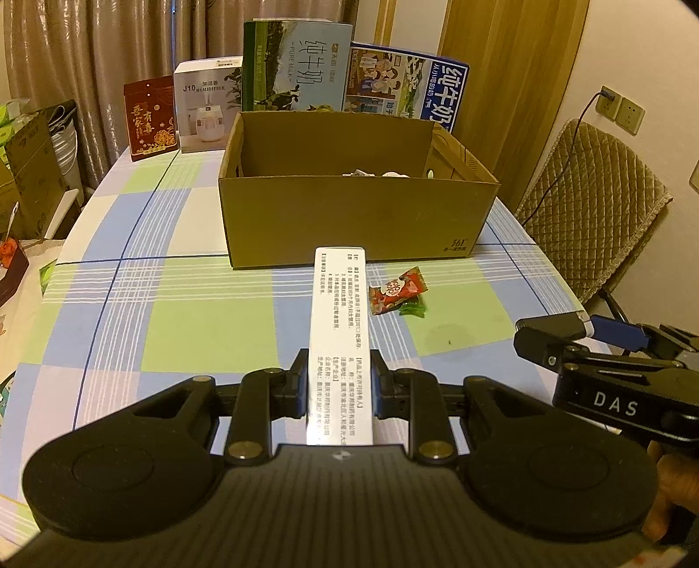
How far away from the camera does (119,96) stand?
112.2 centimetres

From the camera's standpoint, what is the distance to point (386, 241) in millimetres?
408

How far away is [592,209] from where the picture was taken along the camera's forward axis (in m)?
0.713

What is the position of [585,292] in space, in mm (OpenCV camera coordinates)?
(703, 43, 745)

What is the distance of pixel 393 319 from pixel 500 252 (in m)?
0.247

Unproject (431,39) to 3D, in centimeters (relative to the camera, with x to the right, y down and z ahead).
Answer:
(23.5, -62.3, 66.2)

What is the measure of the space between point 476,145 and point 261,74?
0.666 metres

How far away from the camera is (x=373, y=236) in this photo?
39.6cm

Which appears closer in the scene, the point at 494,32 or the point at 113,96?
the point at 494,32

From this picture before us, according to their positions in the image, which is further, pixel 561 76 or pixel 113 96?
pixel 113 96

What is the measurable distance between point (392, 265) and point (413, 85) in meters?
0.458

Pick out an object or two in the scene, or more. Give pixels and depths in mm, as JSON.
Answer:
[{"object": "quilted chair", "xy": [589, 209], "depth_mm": 725}, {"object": "red box", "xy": [150, 116], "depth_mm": 517}, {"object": "red candy wrapper", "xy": [396, 295], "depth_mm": 365}, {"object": "open cardboard box", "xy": [349, 227], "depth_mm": 379}, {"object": "humidifier box", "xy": [205, 104], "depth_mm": 533}, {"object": "long white medicine box", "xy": [338, 323], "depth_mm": 142}]

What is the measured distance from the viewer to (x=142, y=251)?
39.6cm

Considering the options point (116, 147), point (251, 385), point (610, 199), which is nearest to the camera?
point (251, 385)

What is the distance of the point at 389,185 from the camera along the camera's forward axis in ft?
1.121

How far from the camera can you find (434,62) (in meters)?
0.582

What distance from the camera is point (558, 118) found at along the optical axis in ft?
2.710

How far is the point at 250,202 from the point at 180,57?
131.1cm
